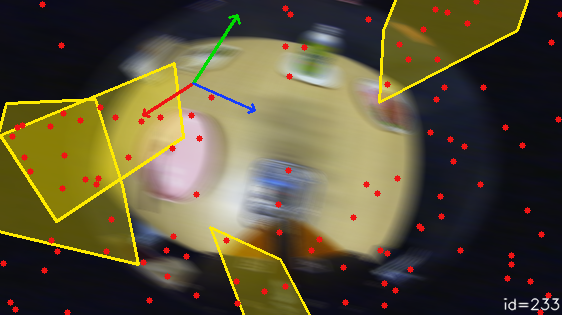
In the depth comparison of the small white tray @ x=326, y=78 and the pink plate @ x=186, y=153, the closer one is the pink plate.
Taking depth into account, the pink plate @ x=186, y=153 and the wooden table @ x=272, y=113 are 200 mm apart.
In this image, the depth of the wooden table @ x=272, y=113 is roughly 281 mm.
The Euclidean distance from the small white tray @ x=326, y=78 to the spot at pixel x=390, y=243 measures 575 mm.
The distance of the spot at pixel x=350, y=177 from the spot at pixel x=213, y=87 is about 399 mm.
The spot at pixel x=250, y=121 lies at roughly 274 mm from the camera.
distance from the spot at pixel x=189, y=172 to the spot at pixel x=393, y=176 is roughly 475 mm
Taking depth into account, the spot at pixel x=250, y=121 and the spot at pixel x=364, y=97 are 285 mm apart.
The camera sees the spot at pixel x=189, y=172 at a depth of 238 mm.
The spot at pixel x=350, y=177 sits 281 mm from the camera.
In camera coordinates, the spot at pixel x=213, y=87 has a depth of 271 mm.
